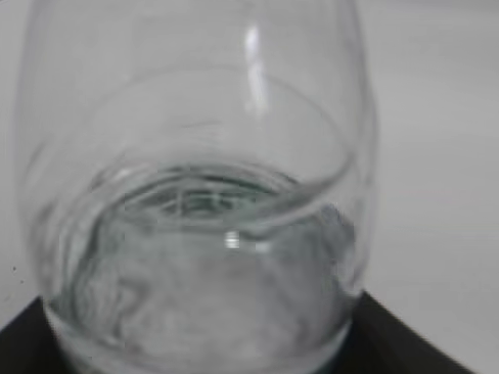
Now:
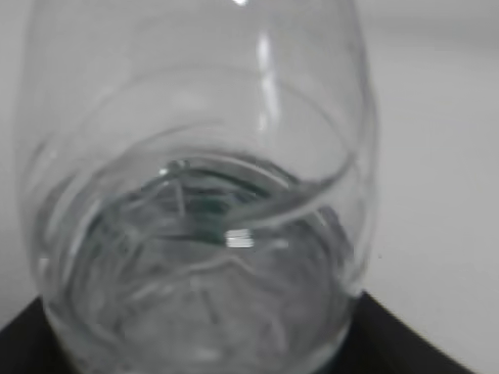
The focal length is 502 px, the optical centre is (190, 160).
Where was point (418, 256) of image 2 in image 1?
[482, 242]
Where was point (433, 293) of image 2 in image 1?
[493, 270]
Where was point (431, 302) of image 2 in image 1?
[490, 277]
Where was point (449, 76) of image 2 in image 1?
out of view
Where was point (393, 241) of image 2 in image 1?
[459, 229]
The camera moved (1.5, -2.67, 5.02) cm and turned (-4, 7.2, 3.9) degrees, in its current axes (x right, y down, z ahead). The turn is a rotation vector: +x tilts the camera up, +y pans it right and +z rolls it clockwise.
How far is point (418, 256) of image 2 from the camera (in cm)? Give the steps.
In image 1: (482, 242)
Lens distortion: small
Without the rotation = (482, 242) rotated by (4, -7.2, -3.9) degrees = (405, 186)
Disparity in y = 186 - 256 = -70 px
Pixels from centre = 186 - 160 = 26 px
Depth = (focal length · move down - pixels from centre · move ahead) / disparity = (502 · (-2.67) - 26 · 5.02) / (-70) = (-1340.34 - 130.52) / (-70) = -1470.86 / (-70) = 21.0 cm
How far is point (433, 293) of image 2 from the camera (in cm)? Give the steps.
In image 1: (493, 270)
Lens distortion: small
Without the rotation = (493, 270) rotated by (4, -7.2, -3.9) degrees = (415, 211)
Disparity in y = 211 - 293 = -82 px
Pixels from centre = 211 - 160 = 51 px
Depth = (focal length · move down - pixels from centre · move ahead) / disparity = (502 · (-2.67) - 51 · 5.02) / (-82) = (-1340.34 - 256.02) / (-82) = -1596.36 / (-82) = 19.5 cm
